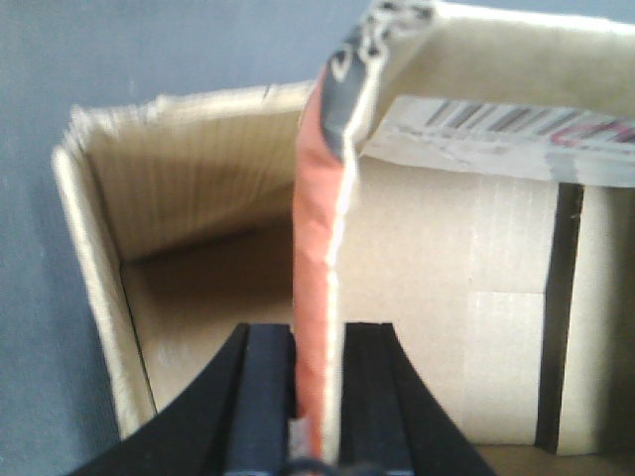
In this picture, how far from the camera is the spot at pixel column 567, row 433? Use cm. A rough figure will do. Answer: 28 centimeters
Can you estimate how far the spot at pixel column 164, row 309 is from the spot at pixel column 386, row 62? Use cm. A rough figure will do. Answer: 34 centimeters
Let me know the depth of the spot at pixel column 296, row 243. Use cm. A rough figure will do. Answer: 10 centimeters
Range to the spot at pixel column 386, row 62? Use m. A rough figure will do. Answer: 0.09 meters
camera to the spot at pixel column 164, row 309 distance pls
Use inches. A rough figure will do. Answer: 15 inches
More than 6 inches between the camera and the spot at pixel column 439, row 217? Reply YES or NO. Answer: YES
